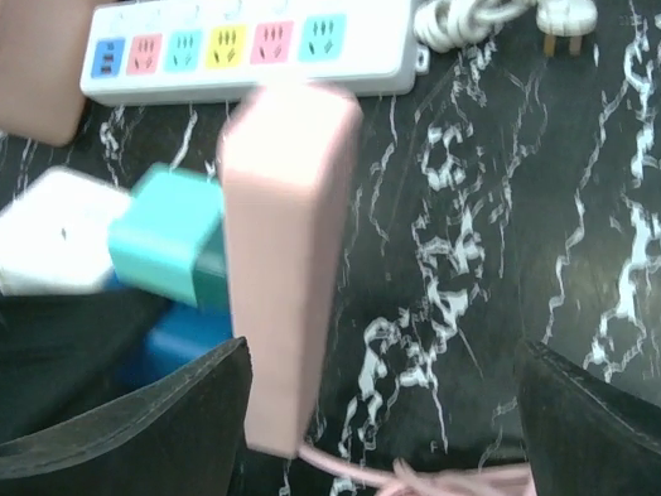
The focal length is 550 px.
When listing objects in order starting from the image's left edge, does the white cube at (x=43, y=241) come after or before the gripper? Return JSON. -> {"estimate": "before"}
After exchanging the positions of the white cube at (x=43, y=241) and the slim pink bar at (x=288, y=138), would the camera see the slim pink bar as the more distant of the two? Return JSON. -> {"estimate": "yes"}
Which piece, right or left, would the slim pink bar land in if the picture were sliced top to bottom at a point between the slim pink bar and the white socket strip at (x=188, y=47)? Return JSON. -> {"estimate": "right"}
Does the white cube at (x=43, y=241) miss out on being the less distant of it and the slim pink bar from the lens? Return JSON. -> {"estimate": "yes"}
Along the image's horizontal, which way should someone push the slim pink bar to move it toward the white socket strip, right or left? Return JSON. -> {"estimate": "left"}
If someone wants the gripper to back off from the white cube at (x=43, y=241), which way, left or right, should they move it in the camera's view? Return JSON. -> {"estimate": "right"}
